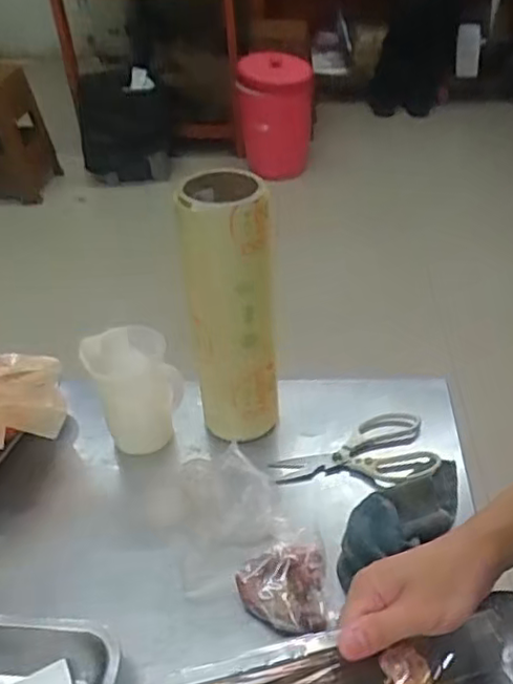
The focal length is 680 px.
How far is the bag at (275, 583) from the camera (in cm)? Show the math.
Opposite edges: (236, 587), (325, 587)
Actual size parallel to the image plane ≈ 8.7 cm
Size in the image = 325 - 236 = 89 px
Depth = focal length * actual size / size in the image = 680 * 8.7 / 89 = 66.5 cm
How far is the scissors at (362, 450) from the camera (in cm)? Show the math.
Opposite edges: (269, 469), (421, 425)
Actual size parallel to the image plane ≈ 19.0 cm
Size in the image = sqrt((421 - 269)^2 + (469 - 425)^2) = 158 px
Depth = focal length * actual size / size in the image = 680 * 19.0 / 158 = 81.8 cm
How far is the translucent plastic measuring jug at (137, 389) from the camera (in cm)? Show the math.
Opposite edges: (114, 327), (163, 448)
Actual size parallel to the image plane ≈ 15.6 cm
Size in the image = sqrt((163 - 114)^2 + (448 - 327)^2) = 131 px
Depth = focal length * actual size / size in the image = 680 * 15.6 / 131 = 81.0 cm
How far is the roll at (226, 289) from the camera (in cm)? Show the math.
Opposite edges: (219, 169), (239, 442)
Actual size parallel to the image plane ≈ 31.3 cm
Size in the image = sqrt((239 - 219)^2 + (442 - 169)^2) = 274 px
Depth = focal length * actual size / size in the image = 680 * 31.3 / 274 = 77.7 cm
